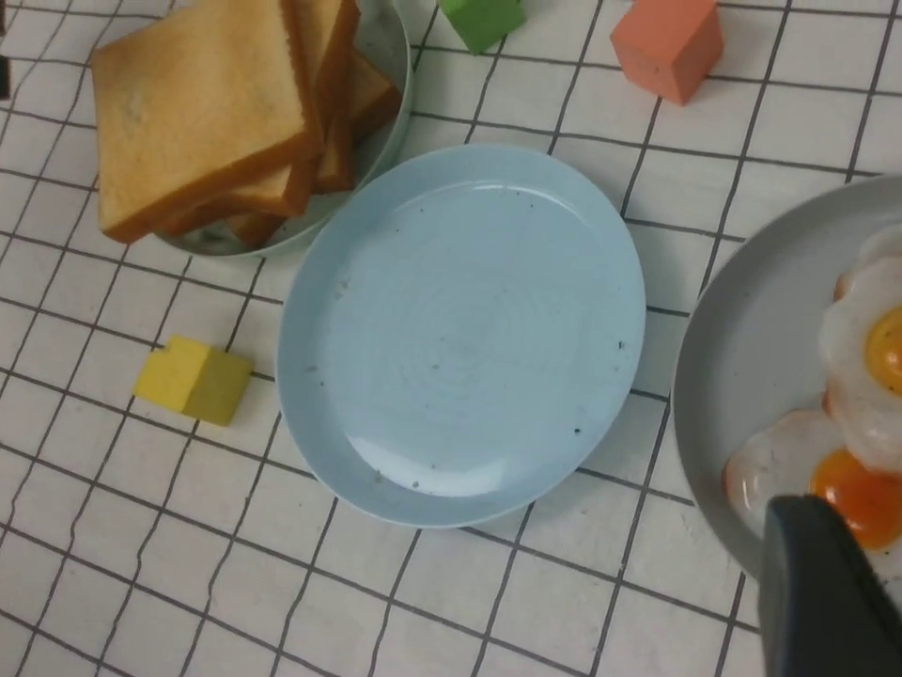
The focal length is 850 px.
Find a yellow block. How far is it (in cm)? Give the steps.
Location: (193, 377)
Edges: (180, 412), (205, 344)
Apparent size = √((205 − 180)² + (412 − 344)²) = 72 px
Actual size ≈ 3.5 cm
Depth = focal length × actual size / apparent size = 850 × 3.5 / 72 = 41.3 cm
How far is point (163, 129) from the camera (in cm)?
44.0
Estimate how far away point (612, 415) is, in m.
0.375
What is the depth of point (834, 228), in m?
0.368
